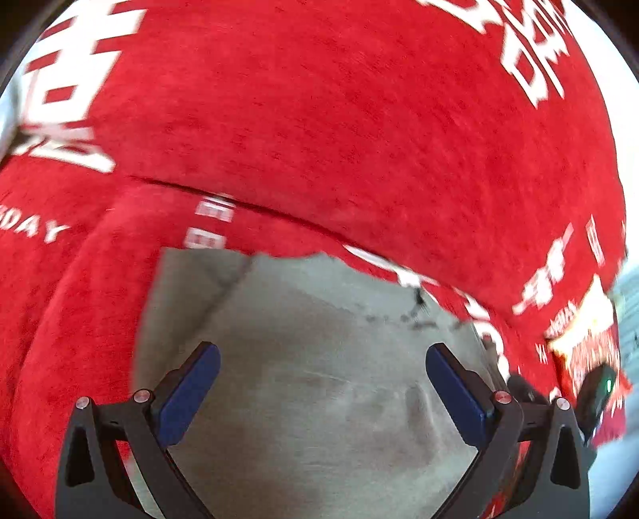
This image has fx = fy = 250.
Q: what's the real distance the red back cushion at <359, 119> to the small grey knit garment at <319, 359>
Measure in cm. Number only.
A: 19.4
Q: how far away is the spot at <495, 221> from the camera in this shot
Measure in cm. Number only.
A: 23.6
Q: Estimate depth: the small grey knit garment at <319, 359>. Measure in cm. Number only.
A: 18.5
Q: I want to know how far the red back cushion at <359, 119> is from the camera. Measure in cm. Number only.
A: 16.7
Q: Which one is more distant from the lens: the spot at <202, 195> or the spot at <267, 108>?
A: spot at <202, 195>
